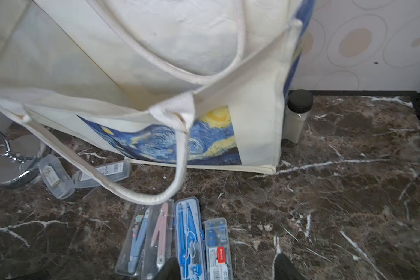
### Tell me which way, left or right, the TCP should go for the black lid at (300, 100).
Right.

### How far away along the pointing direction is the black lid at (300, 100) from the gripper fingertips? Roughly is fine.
27 centimeters.

